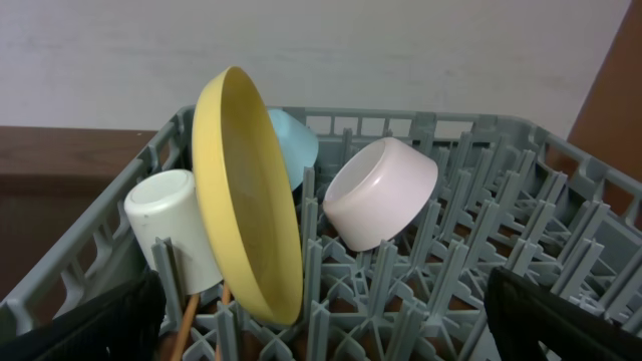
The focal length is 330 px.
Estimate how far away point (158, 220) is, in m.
0.233
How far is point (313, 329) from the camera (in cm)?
18.6
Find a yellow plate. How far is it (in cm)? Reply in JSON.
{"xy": [246, 205], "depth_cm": 27.6}
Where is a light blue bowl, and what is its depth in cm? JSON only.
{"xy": [297, 138], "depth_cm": 34.3}
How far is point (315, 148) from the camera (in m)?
0.357
